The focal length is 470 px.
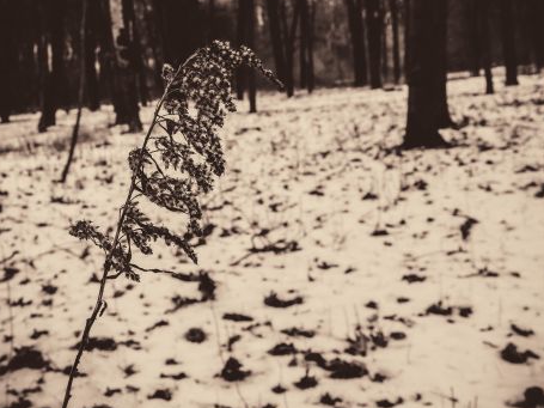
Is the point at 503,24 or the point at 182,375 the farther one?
the point at 503,24

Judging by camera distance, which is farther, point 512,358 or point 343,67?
point 343,67

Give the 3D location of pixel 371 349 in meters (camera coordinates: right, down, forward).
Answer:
(0.62, 0.91, 2.89)

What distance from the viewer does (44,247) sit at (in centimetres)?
489

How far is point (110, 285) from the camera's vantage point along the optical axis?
13.3ft

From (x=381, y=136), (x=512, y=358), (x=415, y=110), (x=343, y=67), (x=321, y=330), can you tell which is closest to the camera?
(x=512, y=358)

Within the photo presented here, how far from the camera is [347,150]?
820 cm

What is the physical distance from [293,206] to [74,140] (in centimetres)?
310

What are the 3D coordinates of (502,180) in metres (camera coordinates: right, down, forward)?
(2.86, -0.30, 5.70)

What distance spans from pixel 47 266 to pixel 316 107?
12.5 meters

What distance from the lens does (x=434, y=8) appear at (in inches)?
286

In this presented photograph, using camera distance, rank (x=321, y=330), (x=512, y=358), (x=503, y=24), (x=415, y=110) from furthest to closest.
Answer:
(x=503, y=24) → (x=415, y=110) → (x=321, y=330) → (x=512, y=358)

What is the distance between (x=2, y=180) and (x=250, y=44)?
31.3 ft

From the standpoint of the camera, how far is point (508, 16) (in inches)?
664

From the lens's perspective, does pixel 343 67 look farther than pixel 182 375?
Yes

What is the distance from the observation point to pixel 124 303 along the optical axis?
3.74 metres

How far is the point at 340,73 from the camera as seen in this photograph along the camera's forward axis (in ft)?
174

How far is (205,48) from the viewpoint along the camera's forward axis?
1377 millimetres

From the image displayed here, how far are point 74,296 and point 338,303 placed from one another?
2189 millimetres

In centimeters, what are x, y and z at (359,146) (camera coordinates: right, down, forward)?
(158, -104, 838)

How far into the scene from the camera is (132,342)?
3.22 m

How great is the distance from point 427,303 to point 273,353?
1.20m

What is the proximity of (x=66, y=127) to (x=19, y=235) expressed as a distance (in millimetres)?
11013
